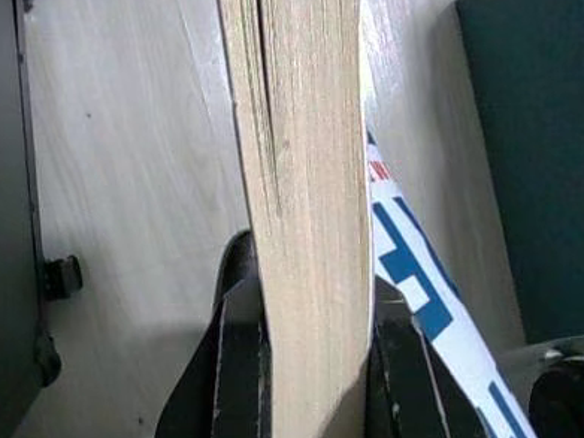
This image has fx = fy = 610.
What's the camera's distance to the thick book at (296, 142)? 8.1 centimetres
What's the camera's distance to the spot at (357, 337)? 7.9 centimetres
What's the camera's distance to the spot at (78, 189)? 65.5 centimetres
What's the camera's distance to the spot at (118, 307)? 67.7 centimetres
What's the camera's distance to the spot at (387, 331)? 8.1 centimetres
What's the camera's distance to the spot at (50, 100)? 64.1 centimetres
